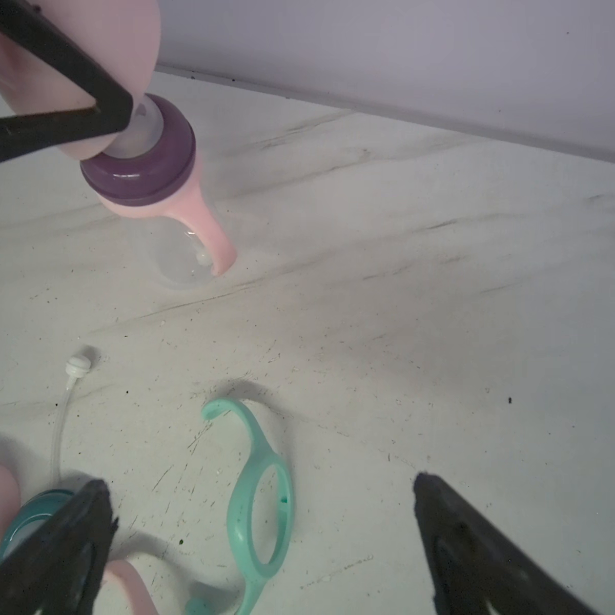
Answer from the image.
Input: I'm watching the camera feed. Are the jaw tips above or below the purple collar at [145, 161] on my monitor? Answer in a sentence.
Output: In the 2D image, the jaw tips are below the purple collar at [145, 161].
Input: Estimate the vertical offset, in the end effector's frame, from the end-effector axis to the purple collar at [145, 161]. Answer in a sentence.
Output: Move the gripper 2.6 in up.
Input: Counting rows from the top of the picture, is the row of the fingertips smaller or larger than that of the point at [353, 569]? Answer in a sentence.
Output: The row number is smaller for the fingertips.
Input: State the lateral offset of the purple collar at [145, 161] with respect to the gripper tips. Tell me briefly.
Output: From here, 2.5 in to the left.
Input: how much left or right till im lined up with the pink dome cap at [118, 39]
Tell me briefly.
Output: Around 2.4 in to the left.
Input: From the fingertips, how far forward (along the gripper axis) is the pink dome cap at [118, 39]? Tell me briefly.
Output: 4.3 in along the approach axis.
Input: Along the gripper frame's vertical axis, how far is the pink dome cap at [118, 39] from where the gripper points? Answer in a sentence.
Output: Move the gripper 4.5 in up.
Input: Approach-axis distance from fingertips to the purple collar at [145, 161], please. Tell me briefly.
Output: 5.3 in or so.
